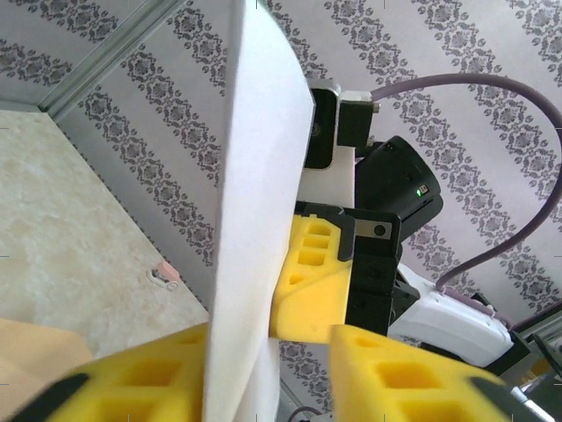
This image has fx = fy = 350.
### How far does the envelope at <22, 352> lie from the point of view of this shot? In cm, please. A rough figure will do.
38 cm from the camera.

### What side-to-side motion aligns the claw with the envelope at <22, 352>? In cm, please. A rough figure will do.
29 cm left to line up with the envelope at <22, 352>.

